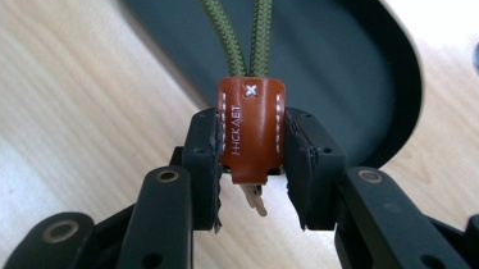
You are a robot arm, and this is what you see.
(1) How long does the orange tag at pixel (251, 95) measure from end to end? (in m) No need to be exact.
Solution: 0.04 m
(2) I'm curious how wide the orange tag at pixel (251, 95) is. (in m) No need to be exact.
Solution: 0.02 m
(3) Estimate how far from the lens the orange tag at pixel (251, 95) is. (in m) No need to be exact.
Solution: 0.09 m
